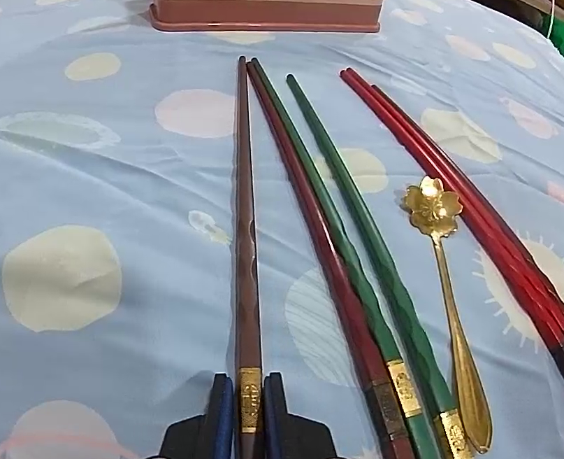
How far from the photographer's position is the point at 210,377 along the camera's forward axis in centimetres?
12.3

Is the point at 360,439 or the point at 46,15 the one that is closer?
the point at 360,439

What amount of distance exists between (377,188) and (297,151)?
1.59 inches

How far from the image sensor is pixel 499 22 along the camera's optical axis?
476mm

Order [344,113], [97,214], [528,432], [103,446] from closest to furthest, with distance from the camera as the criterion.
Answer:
[103,446] → [528,432] → [97,214] → [344,113]

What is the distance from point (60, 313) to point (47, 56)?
7.84 inches

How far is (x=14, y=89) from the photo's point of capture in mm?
210

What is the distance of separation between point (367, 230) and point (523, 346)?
3.20 inches

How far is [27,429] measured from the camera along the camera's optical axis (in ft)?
0.329

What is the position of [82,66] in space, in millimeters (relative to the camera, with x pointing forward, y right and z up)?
(232, -120, 104)

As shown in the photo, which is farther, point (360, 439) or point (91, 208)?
point (91, 208)

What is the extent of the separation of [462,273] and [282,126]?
0.109 meters

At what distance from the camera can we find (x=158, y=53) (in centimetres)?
24.9

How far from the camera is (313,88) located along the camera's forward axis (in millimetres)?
245

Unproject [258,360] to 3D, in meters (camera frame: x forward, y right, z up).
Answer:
(0.129, -0.007, -0.040)

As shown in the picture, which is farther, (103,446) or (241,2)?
(241,2)

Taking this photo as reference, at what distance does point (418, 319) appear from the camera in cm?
15.1

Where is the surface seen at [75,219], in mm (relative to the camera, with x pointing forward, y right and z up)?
(154, -80, 5)

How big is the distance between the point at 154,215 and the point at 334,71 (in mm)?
165

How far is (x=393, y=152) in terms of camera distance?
216mm

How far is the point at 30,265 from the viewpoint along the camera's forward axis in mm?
137

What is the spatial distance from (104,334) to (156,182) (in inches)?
2.81

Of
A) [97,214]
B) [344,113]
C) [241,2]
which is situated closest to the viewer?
[97,214]
